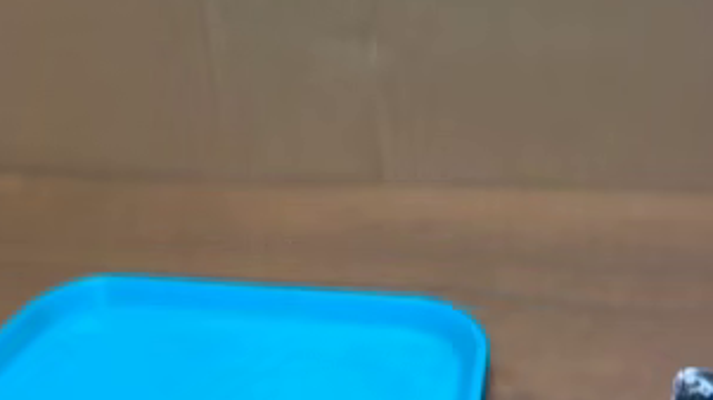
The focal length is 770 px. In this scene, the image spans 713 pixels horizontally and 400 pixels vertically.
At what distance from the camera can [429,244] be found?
569 millimetres

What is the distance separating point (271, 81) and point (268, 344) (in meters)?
0.271

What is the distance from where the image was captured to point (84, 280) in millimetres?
526

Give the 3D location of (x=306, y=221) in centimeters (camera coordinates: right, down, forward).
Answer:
(-4.1, 1.6, 61.8)

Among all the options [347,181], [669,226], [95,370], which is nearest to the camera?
[95,370]

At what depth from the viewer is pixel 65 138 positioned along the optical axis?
752 millimetres

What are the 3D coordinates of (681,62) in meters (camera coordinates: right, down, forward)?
(0.232, -0.100, 0.565)

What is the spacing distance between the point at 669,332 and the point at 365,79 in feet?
0.992

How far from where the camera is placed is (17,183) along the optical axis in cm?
75.3

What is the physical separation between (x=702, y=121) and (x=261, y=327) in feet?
1.158

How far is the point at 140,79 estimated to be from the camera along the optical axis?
2.286ft

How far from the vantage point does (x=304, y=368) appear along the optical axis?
0.445 meters

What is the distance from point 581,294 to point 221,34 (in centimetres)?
36.4

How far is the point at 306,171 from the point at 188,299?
0.700 feet

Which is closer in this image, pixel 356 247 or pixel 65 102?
pixel 356 247

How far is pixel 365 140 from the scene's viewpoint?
66.0 cm

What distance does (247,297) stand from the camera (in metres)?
0.499

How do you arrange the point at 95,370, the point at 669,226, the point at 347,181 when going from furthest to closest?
1. the point at 347,181
2. the point at 669,226
3. the point at 95,370

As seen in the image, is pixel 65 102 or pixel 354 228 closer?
pixel 354 228

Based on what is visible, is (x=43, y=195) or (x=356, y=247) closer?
(x=356, y=247)

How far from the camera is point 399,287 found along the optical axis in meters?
0.520

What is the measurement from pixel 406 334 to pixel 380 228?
0.480 feet

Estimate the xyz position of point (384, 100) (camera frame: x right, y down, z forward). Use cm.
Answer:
(2.3, -8.3, 64.0)
